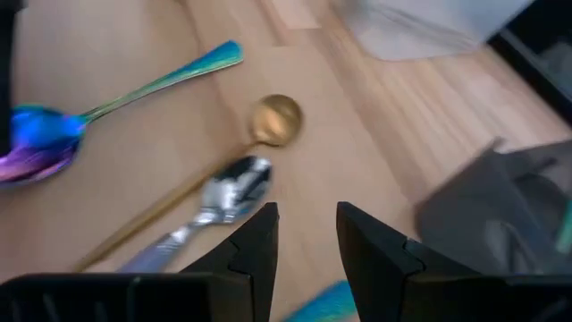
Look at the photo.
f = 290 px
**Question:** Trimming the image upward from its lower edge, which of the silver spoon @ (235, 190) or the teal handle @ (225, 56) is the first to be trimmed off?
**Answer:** the silver spoon

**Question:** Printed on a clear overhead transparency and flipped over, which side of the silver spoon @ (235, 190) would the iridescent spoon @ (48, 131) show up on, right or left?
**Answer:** right

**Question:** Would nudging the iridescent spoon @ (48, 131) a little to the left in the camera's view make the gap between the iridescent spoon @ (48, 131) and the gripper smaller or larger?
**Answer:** larger

